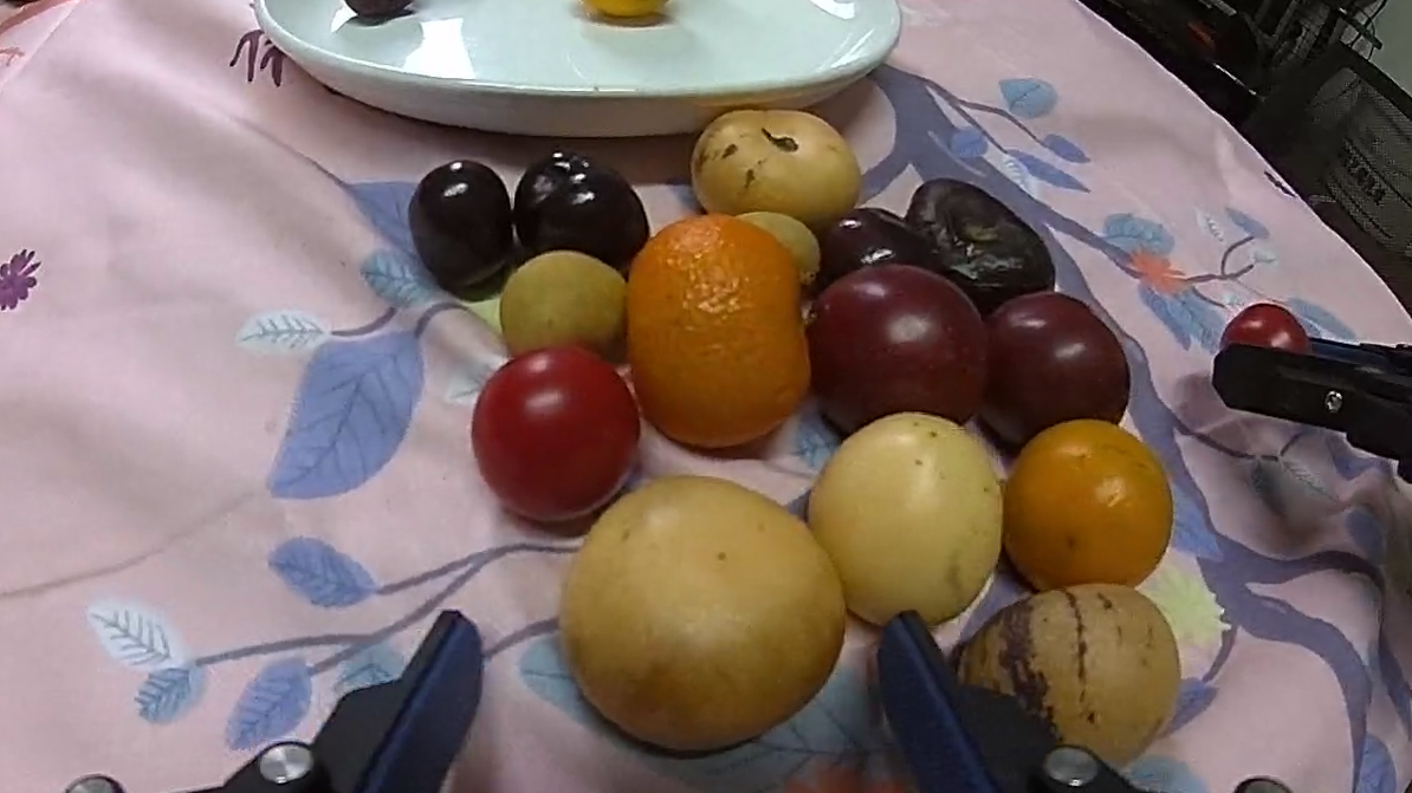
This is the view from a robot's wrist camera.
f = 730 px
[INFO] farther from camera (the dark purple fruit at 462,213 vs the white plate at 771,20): The white plate
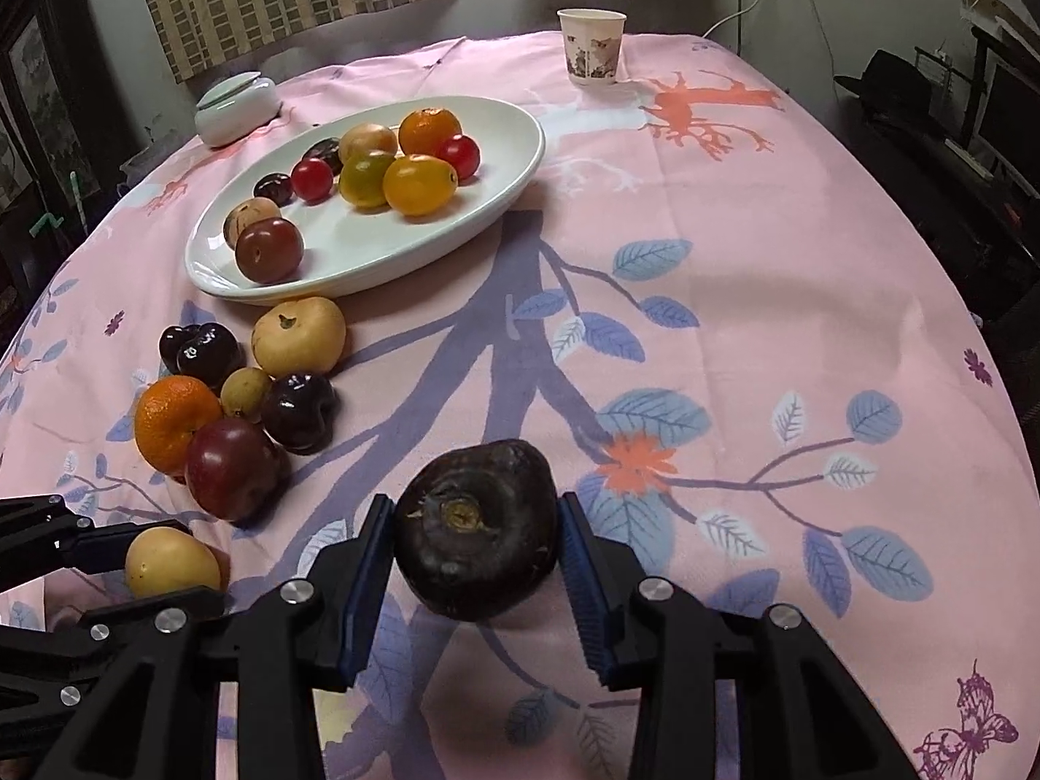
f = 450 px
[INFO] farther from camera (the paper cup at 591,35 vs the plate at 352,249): The paper cup
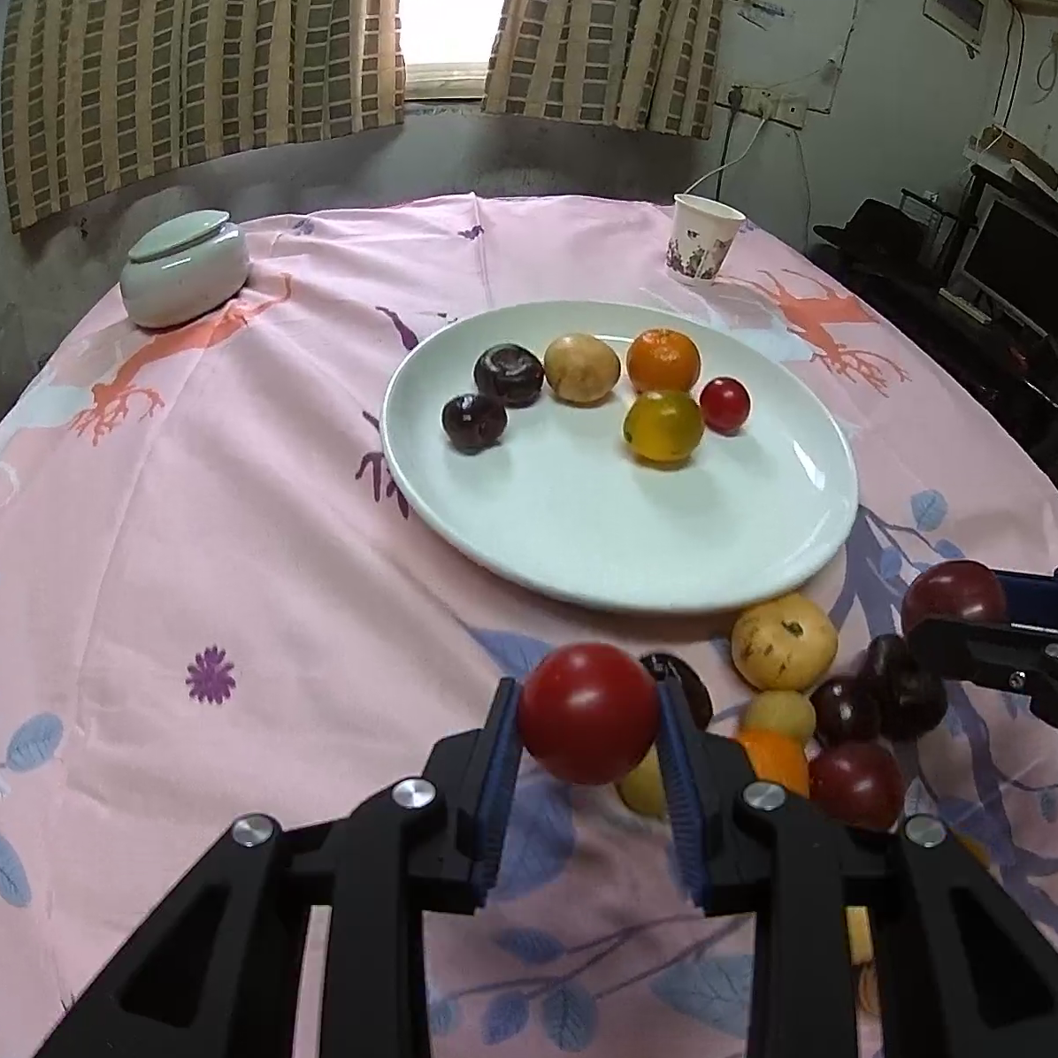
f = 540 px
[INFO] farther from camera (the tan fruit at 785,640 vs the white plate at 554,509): The white plate
